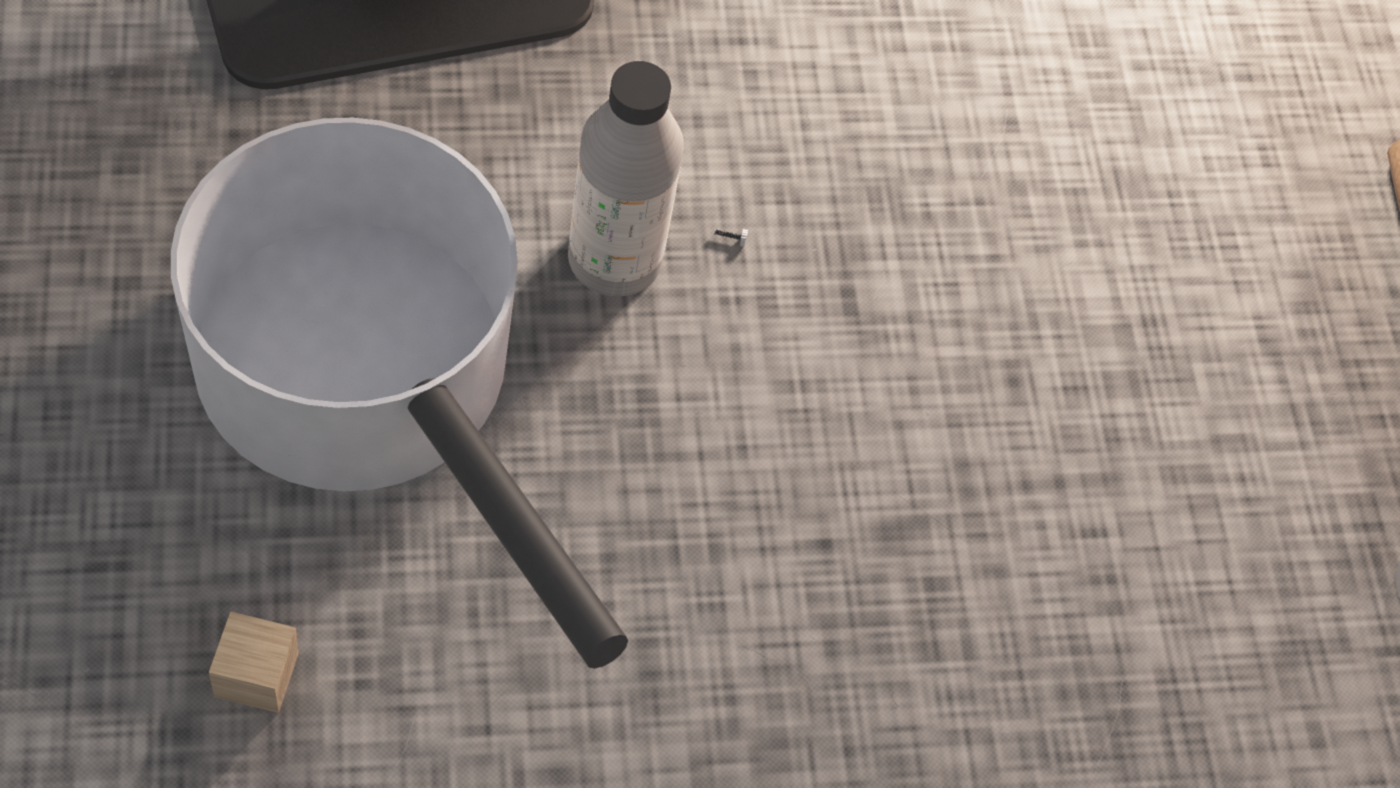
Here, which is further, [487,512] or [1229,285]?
[1229,285]

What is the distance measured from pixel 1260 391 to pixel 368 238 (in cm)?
50.3

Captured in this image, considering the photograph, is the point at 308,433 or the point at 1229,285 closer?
the point at 308,433

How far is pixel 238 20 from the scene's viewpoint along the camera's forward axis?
1.239m

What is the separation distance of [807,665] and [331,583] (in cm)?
24.4

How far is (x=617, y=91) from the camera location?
41.86 inches

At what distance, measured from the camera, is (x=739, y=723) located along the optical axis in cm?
107.7

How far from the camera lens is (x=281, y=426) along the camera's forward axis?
1.057 meters

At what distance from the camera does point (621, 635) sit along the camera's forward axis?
96.1 centimetres

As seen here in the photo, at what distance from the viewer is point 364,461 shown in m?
1.086

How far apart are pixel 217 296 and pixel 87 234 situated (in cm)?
8.2

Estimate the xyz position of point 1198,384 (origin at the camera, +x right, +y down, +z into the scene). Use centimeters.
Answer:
(27.8, -0.5, 120.6)

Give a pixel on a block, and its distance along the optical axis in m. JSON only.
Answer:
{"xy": [254, 662], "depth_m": 1.030}

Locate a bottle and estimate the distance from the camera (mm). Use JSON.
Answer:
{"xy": [626, 184], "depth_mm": 1096}

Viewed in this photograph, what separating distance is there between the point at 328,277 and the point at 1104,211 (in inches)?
17.59

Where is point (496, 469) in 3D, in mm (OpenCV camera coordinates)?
(-95, 35, 1013)

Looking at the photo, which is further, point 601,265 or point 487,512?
point 601,265

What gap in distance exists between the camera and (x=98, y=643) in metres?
1.059

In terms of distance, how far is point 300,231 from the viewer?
1182mm
